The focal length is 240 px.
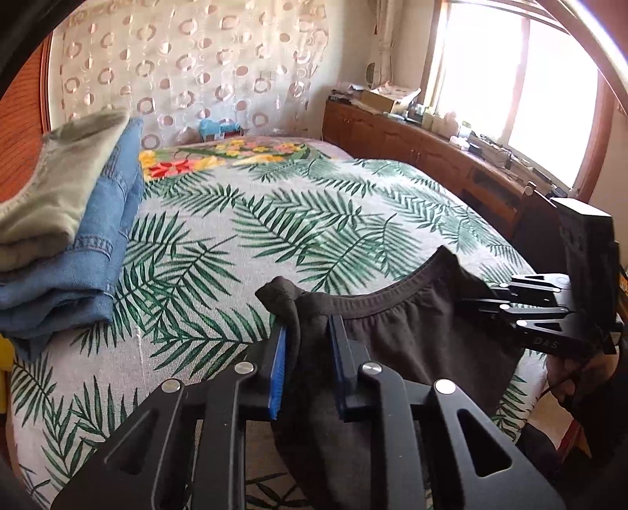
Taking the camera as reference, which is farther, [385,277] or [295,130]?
[295,130]

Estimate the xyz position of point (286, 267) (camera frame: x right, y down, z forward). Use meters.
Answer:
(-0.017, 0.003, 0.199)

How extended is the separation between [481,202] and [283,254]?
51.20 inches

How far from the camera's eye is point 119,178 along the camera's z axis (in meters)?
0.154

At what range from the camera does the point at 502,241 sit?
0.981 ft

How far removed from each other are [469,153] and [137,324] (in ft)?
5.139

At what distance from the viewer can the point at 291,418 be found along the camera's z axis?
107mm

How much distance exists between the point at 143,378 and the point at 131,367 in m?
0.013

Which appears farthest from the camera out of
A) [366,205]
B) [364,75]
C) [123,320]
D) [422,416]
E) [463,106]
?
[364,75]

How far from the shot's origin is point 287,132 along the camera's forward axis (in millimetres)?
1861

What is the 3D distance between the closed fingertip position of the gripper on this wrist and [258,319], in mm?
45

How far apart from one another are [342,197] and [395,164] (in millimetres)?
232

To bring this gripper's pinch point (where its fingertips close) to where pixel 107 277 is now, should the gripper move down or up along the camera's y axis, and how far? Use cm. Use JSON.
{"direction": "up", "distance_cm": 2.6}

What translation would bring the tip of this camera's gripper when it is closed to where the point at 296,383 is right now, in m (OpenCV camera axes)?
(-0.005, 0.026, -0.017)

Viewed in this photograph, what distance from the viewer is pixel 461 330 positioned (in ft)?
0.539

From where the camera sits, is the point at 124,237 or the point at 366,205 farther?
the point at 366,205

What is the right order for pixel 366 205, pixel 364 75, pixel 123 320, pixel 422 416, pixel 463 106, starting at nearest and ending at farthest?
pixel 422 416 < pixel 123 320 < pixel 366 205 < pixel 463 106 < pixel 364 75

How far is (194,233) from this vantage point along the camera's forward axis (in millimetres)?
214

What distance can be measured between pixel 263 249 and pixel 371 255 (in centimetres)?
10.0

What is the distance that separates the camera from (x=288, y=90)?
5.244ft

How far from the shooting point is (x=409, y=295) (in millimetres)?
179

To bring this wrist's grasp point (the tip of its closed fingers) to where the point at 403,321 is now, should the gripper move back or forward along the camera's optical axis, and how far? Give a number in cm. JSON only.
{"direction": "forward", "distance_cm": 3.2}

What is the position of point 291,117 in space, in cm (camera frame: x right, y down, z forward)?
(-14.1, -123.7, 178.0)

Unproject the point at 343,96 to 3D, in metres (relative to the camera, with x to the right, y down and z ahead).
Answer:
(0.301, -1.419, 1.682)

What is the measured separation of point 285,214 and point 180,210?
0.388ft

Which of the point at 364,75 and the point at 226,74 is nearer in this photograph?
the point at 226,74

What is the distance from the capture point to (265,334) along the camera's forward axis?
0.503ft
